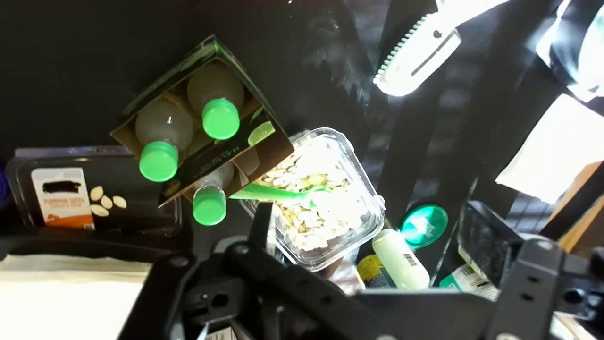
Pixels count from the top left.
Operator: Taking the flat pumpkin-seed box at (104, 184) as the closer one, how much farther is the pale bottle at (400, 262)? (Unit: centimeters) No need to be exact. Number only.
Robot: 11
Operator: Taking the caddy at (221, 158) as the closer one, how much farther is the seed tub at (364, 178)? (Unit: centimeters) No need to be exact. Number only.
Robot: 15
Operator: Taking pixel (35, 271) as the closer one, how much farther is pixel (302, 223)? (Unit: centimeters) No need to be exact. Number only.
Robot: 11
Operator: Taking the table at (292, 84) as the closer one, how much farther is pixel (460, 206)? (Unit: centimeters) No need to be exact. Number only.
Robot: 17
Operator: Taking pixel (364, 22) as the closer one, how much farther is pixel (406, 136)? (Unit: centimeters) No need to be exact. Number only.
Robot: 9
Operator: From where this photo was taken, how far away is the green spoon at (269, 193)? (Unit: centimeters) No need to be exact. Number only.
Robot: 41
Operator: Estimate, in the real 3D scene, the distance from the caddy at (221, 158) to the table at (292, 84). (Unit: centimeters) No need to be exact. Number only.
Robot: 18
